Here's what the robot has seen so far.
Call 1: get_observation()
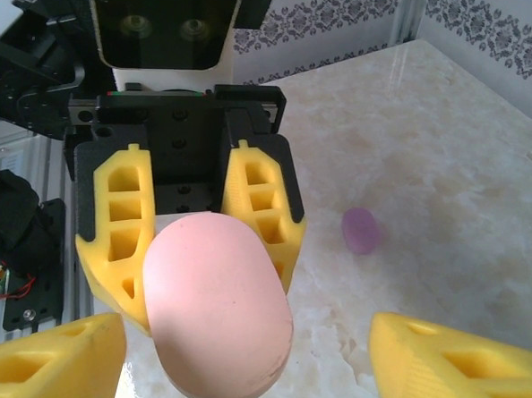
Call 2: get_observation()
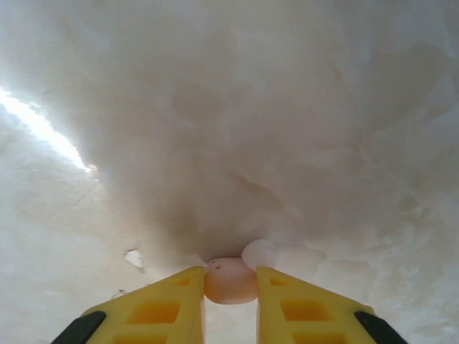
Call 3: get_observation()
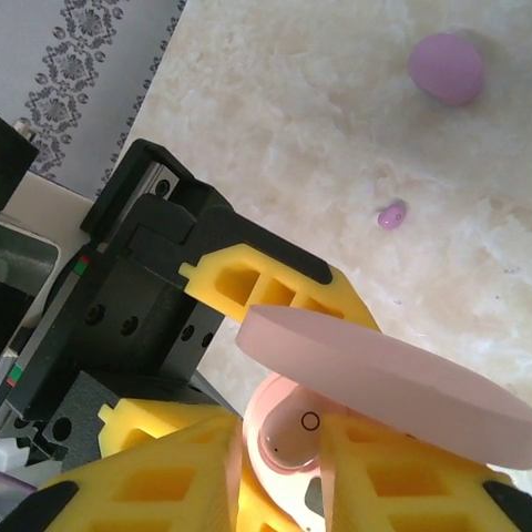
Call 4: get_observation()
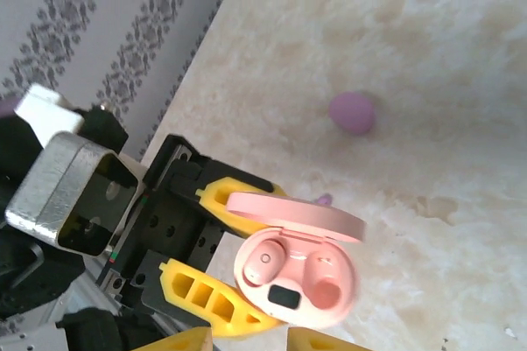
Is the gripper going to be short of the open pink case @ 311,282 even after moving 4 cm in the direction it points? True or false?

True.

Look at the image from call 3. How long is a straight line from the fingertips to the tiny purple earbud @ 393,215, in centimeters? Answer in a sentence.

The gap is 28.4 cm.

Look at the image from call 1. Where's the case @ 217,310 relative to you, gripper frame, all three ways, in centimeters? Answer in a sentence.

That's 0.9 cm to the left, 0.1 cm up and 0.6 cm forward.

